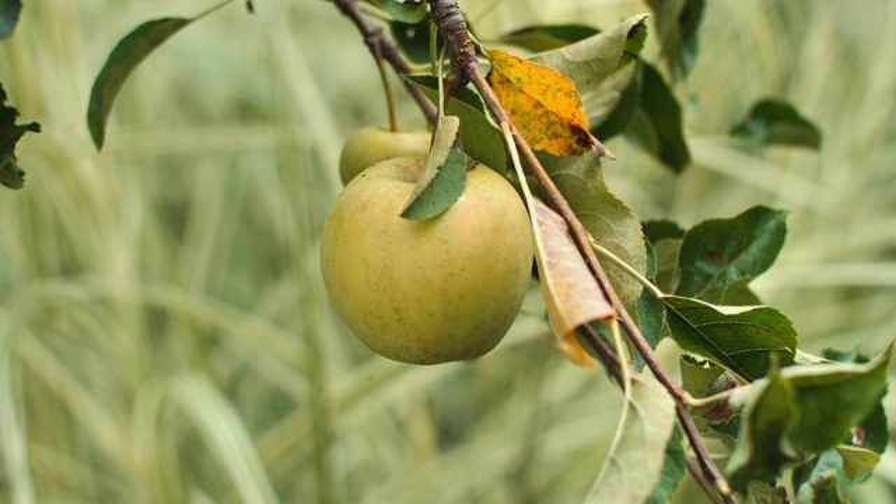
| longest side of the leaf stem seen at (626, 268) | 3 cm |
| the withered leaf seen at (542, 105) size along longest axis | 6 cm |
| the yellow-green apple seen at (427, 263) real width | 7 cm |
